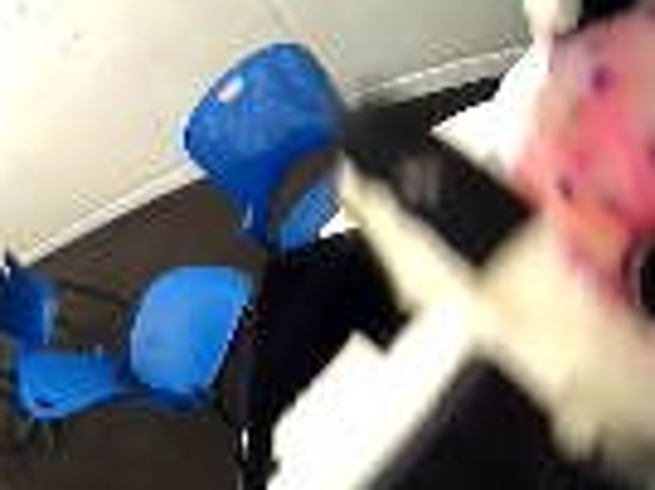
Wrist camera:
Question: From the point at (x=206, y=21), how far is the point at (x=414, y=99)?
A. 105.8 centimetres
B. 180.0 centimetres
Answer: A.

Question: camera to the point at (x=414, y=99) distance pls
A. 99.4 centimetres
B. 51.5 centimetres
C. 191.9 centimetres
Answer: C.

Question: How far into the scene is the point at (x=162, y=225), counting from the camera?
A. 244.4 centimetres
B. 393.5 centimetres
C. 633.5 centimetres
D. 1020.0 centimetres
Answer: A.

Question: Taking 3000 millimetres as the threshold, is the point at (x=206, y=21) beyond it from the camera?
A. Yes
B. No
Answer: B.

